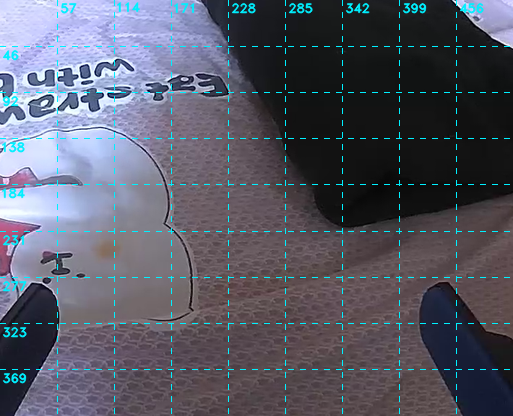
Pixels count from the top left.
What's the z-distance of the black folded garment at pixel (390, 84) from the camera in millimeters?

Seen from the camera, the black folded garment at pixel (390, 84) lies at a depth of 212mm.

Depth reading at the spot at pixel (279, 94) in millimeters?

The distance from the camera to the spot at pixel (279, 94) comes out to 229mm.

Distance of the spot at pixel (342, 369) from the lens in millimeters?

The spot at pixel (342, 369) sits 162mm from the camera.

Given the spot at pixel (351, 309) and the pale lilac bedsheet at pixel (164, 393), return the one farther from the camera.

Seen from the camera, of the spot at pixel (351, 309) and the pale lilac bedsheet at pixel (164, 393) the further one is the spot at pixel (351, 309).

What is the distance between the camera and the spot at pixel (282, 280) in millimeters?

The spot at pixel (282, 280) lies at roughly 191mm from the camera.

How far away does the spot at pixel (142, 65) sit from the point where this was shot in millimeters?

In this image, the depth of the spot at pixel (142, 65) is roughly 285mm.

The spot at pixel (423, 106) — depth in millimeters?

The spot at pixel (423, 106) sits 210mm from the camera.

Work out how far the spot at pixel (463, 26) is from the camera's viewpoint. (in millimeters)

From where the picture was taken, the spot at pixel (463, 26) is about 285mm away.

